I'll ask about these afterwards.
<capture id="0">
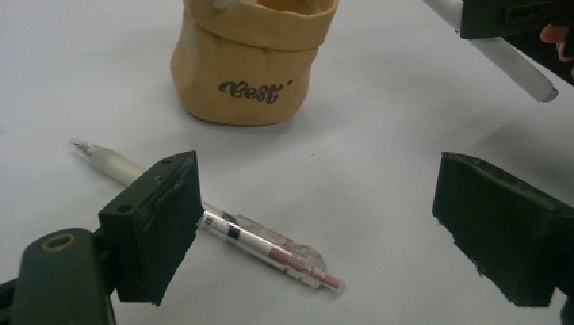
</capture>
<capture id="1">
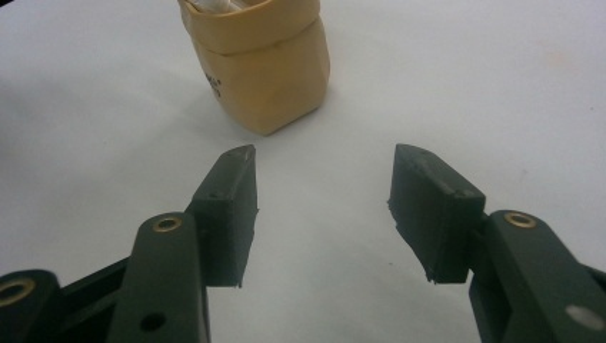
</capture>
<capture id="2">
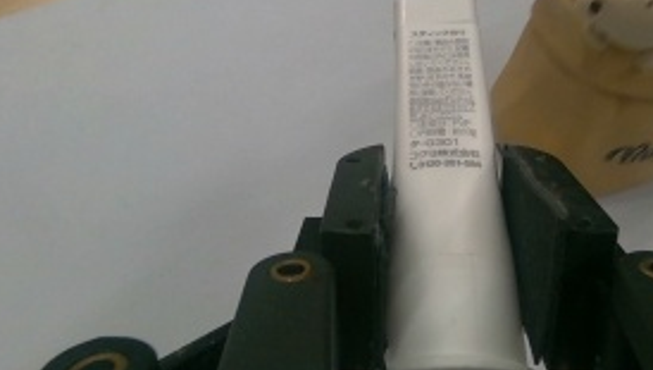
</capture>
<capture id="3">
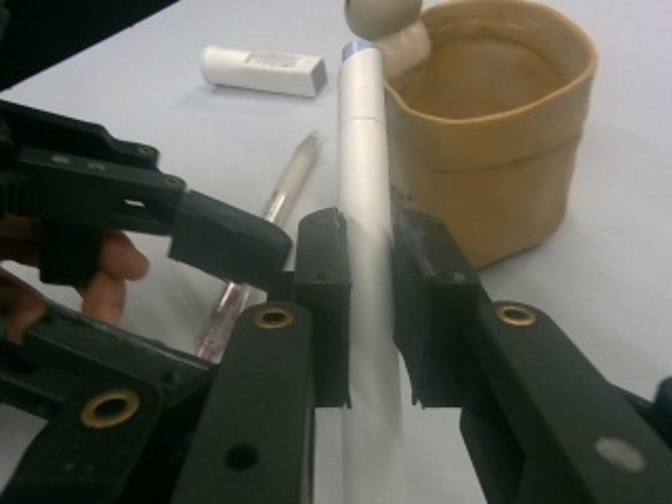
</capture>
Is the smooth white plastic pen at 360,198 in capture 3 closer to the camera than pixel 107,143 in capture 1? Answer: Yep.
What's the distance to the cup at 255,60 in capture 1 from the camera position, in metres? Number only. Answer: 0.147
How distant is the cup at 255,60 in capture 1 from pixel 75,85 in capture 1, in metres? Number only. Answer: 0.198
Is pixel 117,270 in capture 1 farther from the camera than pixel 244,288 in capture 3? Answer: Nope.
